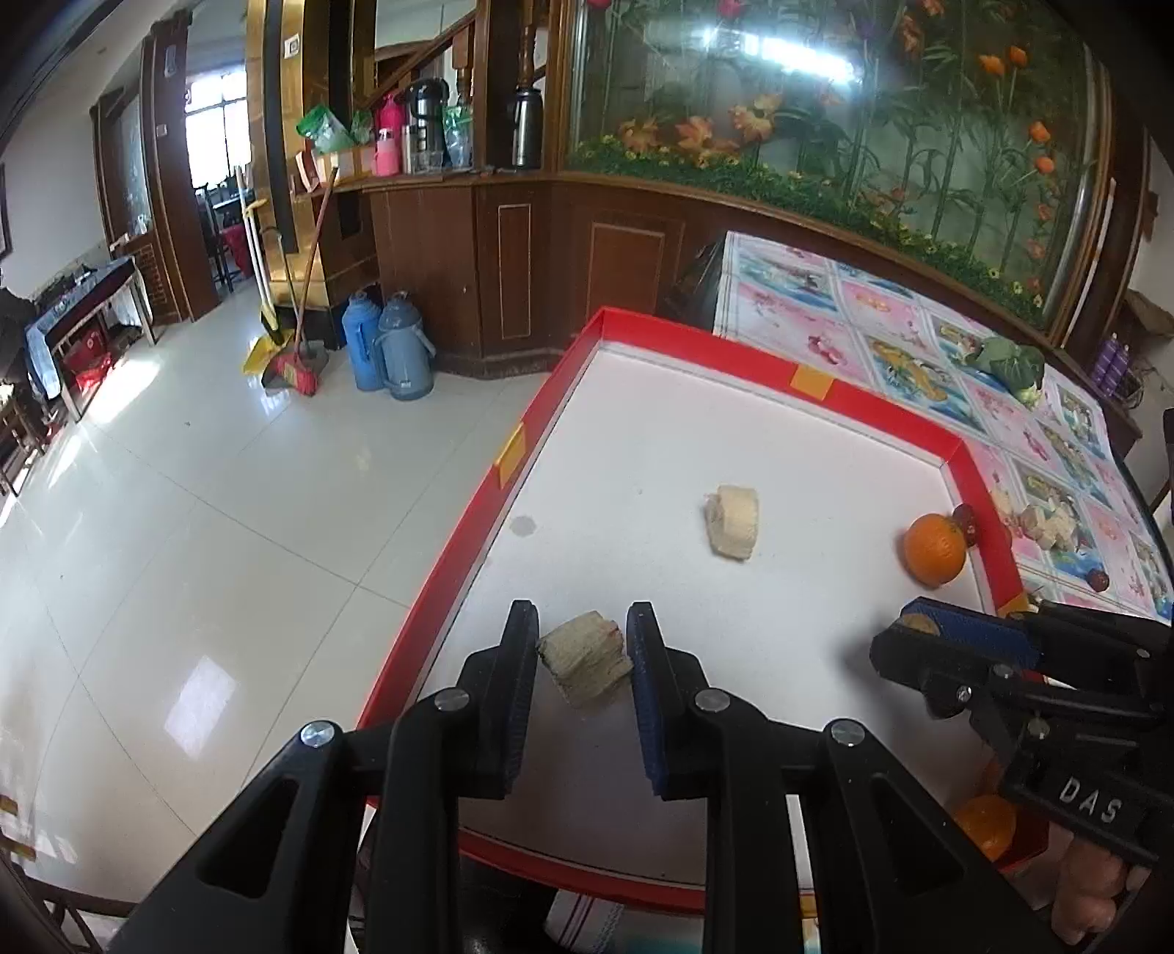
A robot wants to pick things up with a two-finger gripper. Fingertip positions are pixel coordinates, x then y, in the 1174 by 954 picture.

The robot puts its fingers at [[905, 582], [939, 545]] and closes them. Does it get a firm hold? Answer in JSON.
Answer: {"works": true}

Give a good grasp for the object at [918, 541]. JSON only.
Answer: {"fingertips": [[915, 515], [929, 616]]}

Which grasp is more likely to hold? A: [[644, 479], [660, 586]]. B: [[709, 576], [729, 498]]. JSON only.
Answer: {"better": "B", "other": "misses"}

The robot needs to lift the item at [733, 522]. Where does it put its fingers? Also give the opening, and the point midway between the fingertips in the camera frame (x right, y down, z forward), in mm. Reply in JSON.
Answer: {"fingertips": [[681, 534], [765, 535]], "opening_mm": 37, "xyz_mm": [56, 15, 173]}

